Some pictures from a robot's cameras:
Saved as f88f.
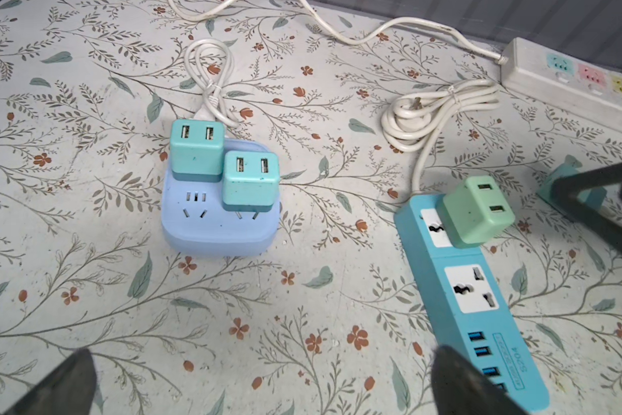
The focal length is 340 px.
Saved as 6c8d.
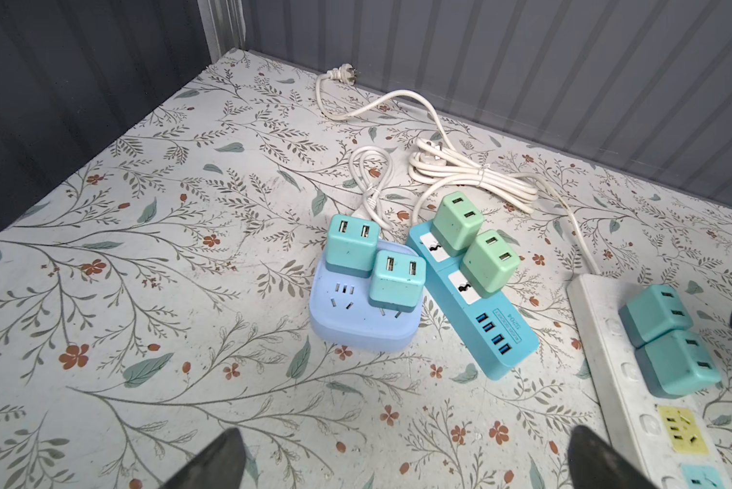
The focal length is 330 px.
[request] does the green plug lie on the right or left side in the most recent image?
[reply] Right.
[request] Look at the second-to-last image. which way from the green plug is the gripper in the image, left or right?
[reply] Left.
